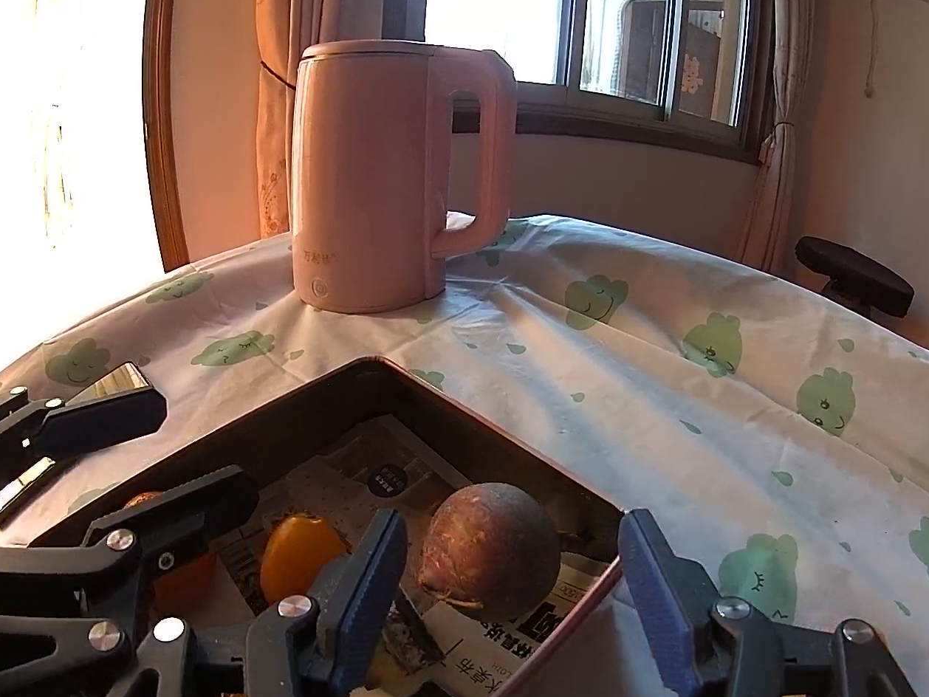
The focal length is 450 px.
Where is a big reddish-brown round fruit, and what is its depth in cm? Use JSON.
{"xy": [495, 547], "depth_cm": 12.9}
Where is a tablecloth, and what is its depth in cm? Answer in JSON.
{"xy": [763, 423], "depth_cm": 25.1}
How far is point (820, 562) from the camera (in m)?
0.169
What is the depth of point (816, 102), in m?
1.539
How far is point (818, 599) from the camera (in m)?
0.154
